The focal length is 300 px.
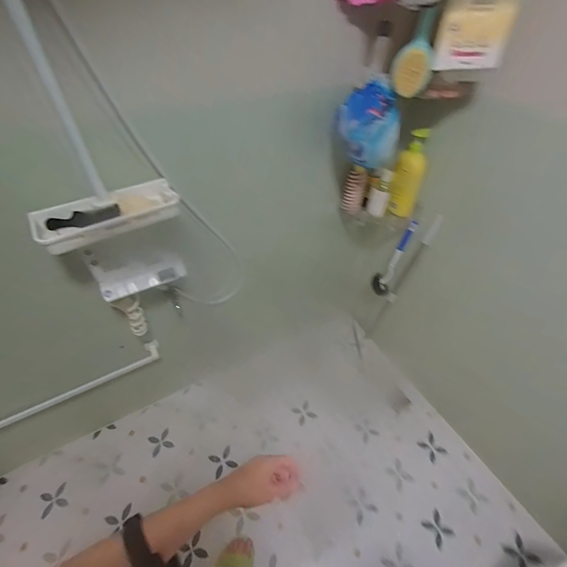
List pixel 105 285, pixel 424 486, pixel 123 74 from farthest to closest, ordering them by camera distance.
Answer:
pixel 424 486
pixel 105 285
pixel 123 74

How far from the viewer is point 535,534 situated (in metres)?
1.083

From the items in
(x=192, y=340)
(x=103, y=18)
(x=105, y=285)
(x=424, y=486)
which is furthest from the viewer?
(x=192, y=340)

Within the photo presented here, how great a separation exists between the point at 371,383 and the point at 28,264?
1418 mm

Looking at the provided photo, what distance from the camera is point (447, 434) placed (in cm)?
131.6

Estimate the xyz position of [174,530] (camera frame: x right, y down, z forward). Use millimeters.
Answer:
(-135, 306, 375)

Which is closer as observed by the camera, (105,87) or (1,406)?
(105,87)

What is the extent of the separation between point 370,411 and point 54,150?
1395mm

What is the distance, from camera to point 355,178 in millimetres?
1006

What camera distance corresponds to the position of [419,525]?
1089 millimetres

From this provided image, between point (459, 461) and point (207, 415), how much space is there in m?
1.073

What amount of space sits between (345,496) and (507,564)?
56.6 cm

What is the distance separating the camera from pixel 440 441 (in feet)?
4.255

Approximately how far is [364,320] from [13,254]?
54.21 inches

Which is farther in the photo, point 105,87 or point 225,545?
point 225,545

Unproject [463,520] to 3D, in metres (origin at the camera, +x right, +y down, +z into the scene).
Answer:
(0.664, 0.874, 1.118)

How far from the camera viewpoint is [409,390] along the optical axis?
141.8 centimetres

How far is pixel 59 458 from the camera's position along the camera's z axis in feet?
3.907

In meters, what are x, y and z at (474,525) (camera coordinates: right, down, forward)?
(0.700, 0.888, 1.111)

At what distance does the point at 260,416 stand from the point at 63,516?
0.790 meters

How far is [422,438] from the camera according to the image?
4.295ft

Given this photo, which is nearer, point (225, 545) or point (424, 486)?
point (225, 545)

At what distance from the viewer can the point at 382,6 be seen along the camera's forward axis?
27.41 inches
